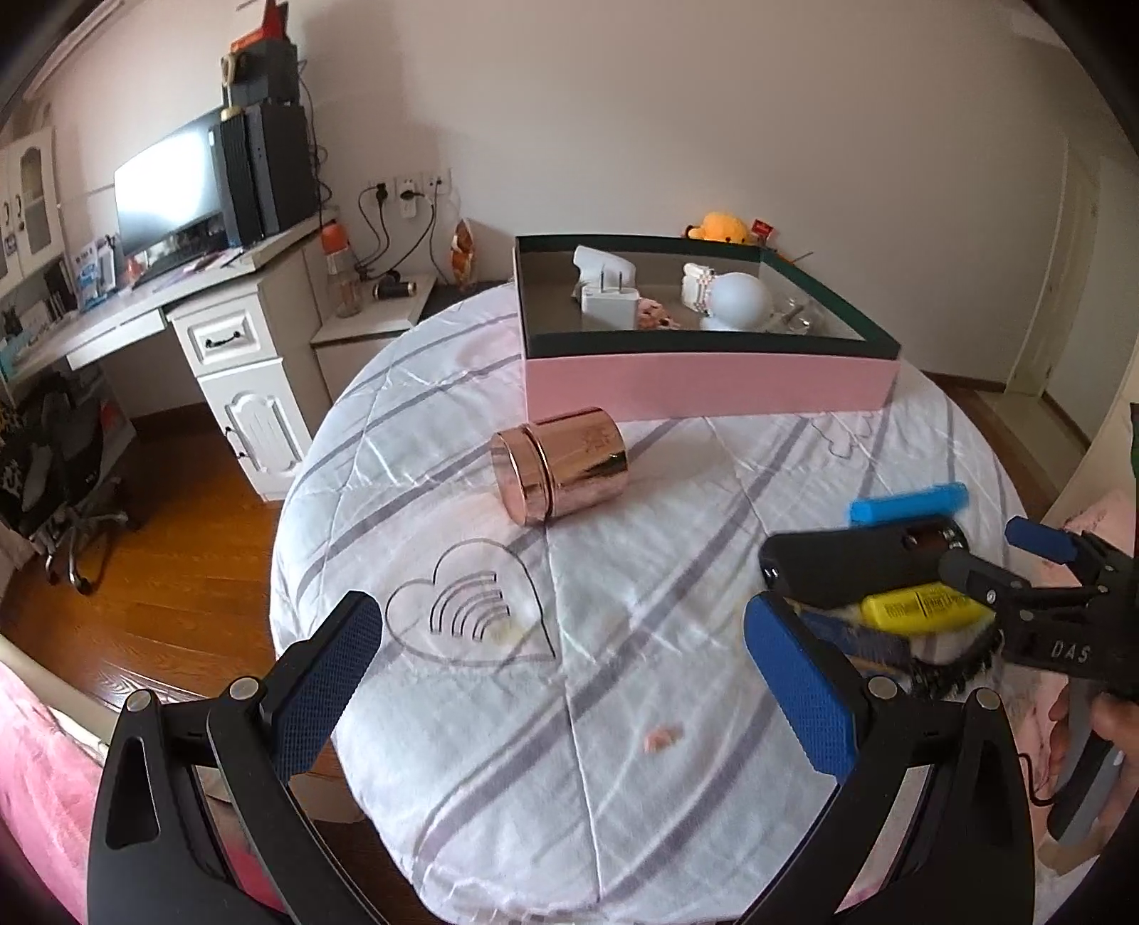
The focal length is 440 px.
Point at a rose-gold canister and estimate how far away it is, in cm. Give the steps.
Pixel: (555, 467)
Opposite edges: (546, 419), (576, 510)
Size in the image = √((576 − 546)² + (510 − 419)²) = 96 px
Real size ≈ 4.2 cm
Distance = focal length × real size ÷ size in the image = 440 × 4.2 ÷ 96 = 19.2 cm
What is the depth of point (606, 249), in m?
0.403
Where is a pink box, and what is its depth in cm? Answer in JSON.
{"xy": [844, 367], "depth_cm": 25.2}
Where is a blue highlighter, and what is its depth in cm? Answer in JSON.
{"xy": [935, 502], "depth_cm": 18.7}
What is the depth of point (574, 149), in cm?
104.0
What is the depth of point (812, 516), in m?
0.206
